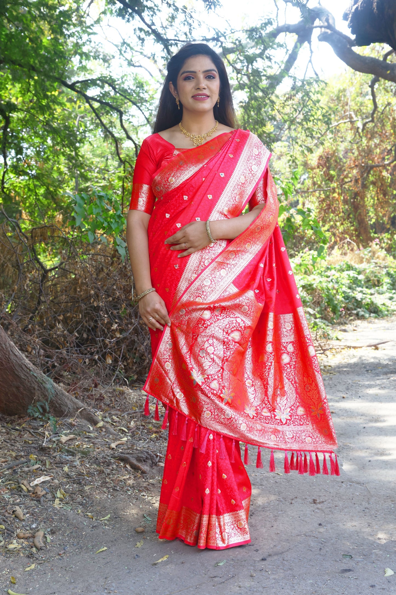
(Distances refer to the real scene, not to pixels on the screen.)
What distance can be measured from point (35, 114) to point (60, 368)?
3.07 metres

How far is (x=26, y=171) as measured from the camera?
5430 mm

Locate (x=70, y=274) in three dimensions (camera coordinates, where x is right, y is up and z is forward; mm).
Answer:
(-1112, 197, 4402)

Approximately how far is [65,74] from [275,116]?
2.23 m

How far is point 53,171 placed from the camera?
19.6 ft

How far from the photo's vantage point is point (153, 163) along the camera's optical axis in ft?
6.92

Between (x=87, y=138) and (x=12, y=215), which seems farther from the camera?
(x=87, y=138)

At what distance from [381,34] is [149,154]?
2.51 meters

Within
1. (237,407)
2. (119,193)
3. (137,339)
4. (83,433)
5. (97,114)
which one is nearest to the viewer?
(237,407)

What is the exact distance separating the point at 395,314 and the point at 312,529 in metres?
7.22

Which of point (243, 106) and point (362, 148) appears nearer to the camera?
point (243, 106)

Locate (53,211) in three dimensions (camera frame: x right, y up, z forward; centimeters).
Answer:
(-158, 94, 554)

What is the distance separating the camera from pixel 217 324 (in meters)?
1.93

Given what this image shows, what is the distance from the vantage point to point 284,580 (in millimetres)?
1669

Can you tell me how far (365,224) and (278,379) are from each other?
34.5 feet

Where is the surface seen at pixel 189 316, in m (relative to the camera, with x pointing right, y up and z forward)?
(-0.03, -0.07, 1.93)

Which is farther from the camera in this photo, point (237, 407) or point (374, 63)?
point (374, 63)

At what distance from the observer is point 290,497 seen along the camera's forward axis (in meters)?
2.41

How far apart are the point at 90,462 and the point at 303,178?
12712 millimetres

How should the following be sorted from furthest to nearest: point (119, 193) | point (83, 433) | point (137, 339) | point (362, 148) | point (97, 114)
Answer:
1. point (362, 148)
2. point (119, 193)
3. point (97, 114)
4. point (137, 339)
5. point (83, 433)

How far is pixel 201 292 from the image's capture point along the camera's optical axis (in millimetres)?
1929

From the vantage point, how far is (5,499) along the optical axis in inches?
87.0

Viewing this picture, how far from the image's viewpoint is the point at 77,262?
4.37 metres
